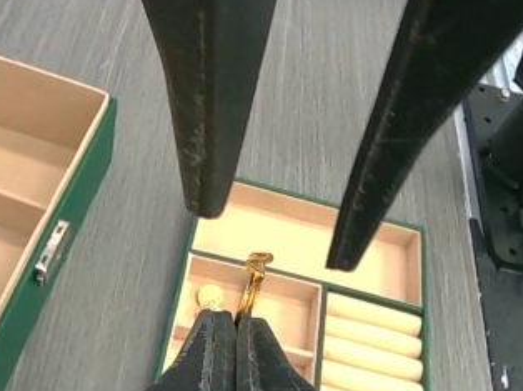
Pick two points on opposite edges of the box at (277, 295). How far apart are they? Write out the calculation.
Actual size ≈ 15.3 cm
Edge pixels: (182, 272), (426, 331)
Size in pixels = √((426 - 182)² + (331 - 272)²) = 251 px
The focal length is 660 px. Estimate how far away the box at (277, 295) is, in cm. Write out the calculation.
Distance from the camera = focal length · actual size / size in pixels = 660 · 15.3 / 251 = 40.2 cm
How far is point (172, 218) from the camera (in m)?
0.426
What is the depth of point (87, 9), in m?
0.527
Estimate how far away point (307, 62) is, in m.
0.556
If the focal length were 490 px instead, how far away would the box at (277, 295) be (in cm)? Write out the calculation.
Distance from the camera = focal length · actual size / size in pixels = 490 · 15.3 / 251 = 29.9 cm
